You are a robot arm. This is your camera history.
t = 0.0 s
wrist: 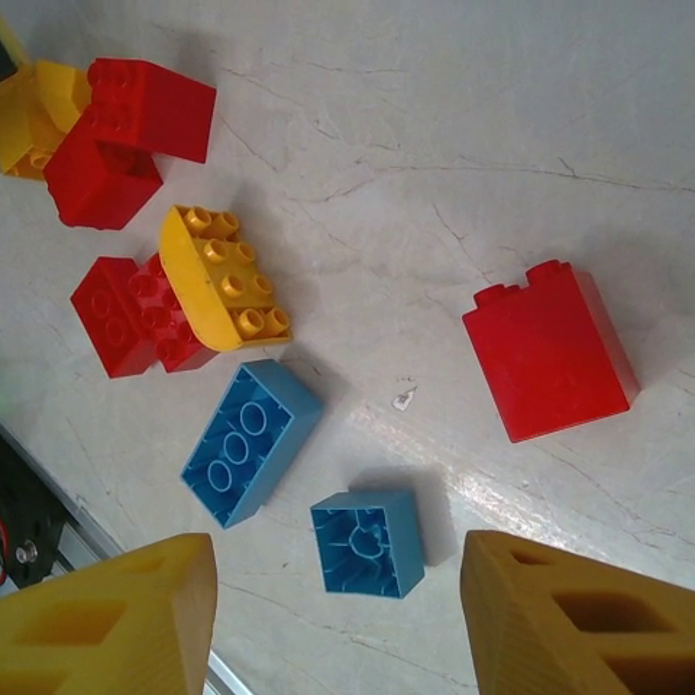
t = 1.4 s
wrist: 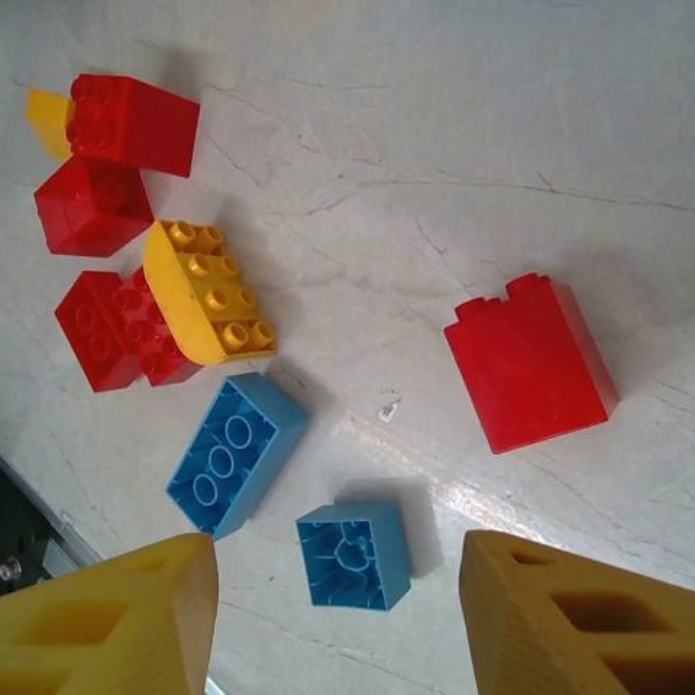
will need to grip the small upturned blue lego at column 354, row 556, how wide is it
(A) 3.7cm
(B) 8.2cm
A

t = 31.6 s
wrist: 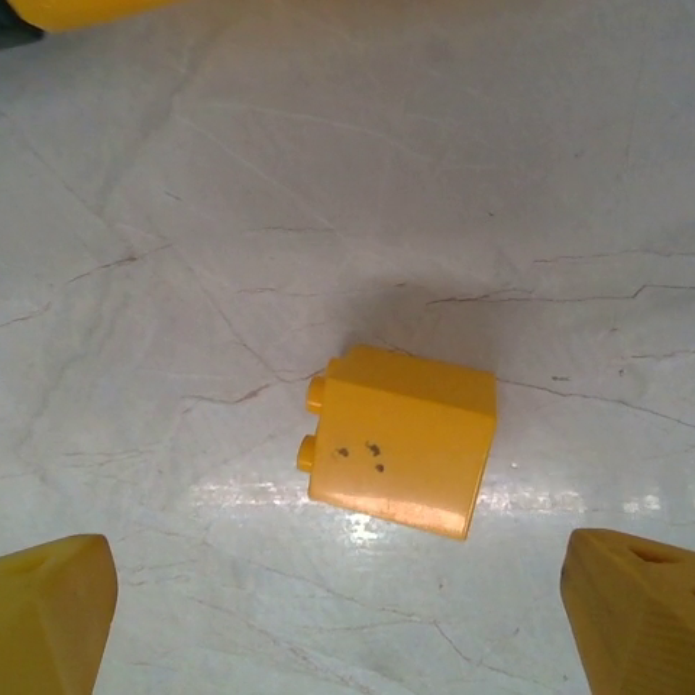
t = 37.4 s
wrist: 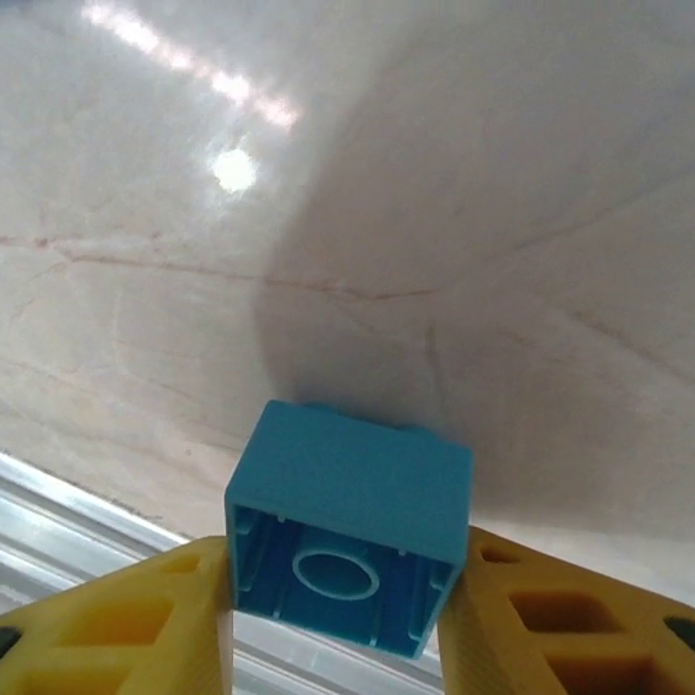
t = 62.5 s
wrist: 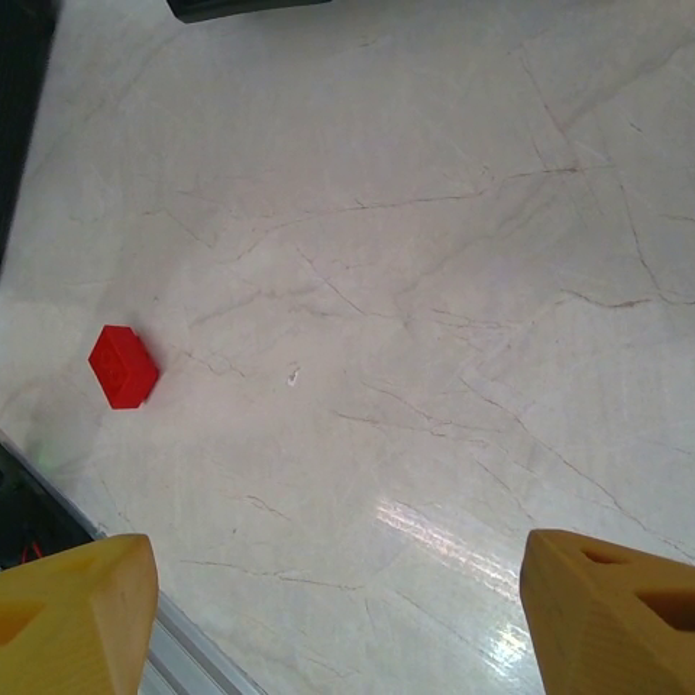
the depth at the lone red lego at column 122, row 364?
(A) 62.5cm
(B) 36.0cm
B

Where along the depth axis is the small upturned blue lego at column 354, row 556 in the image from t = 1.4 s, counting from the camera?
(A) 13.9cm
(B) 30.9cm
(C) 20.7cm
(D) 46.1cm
C

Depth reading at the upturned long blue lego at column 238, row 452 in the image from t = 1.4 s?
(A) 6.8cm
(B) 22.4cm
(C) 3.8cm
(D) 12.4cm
B

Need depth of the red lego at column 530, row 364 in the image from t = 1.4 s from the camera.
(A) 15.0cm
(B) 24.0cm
A

